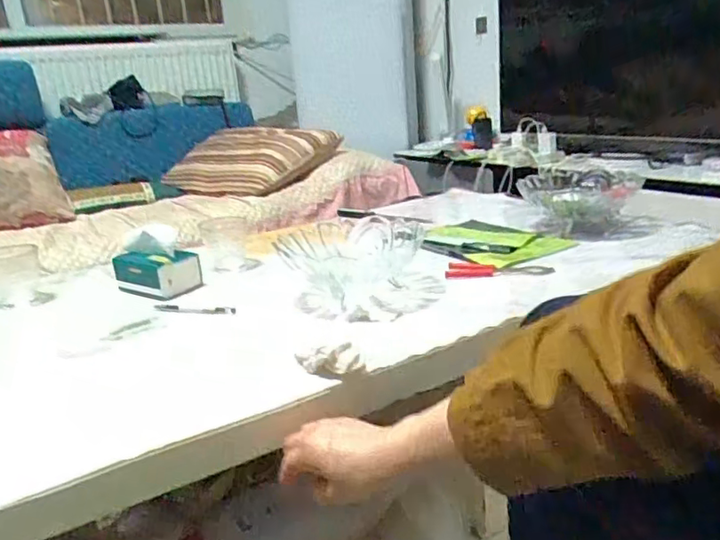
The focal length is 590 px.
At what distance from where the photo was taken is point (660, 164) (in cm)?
165.2

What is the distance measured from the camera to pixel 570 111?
8.582 ft

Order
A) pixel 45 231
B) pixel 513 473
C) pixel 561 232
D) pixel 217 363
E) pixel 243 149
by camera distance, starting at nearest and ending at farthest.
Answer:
pixel 513 473 < pixel 217 363 < pixel 561 232 < pixel 45 231 < pixel 243 149

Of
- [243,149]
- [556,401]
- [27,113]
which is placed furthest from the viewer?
[27,113]

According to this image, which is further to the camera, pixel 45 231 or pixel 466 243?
pixel 45 231

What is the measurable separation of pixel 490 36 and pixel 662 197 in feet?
3.677

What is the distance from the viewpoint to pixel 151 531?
846mm

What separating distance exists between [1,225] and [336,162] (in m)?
1.064

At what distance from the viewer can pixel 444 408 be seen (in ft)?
1.605

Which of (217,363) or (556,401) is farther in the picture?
(217,363)

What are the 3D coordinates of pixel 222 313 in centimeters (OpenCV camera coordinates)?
(-20.5, 6.4, 88.4)

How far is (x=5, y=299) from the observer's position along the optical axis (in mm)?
975

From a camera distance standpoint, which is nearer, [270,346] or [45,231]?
[270,346]

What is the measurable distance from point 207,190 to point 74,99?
0.889 metres

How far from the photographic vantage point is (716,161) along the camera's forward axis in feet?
5.098

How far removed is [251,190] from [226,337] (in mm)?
1139

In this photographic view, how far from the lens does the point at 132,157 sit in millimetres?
2662

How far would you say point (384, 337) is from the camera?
80.5 centimetres

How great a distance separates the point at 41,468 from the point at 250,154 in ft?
5.096

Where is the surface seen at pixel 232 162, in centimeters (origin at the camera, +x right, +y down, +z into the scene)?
(-47.7, -40.4, 221.4)

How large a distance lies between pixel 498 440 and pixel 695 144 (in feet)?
5.301

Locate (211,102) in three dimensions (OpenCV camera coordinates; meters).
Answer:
(-0.703, -0.791, 2.795)

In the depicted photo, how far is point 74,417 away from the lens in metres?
0.777
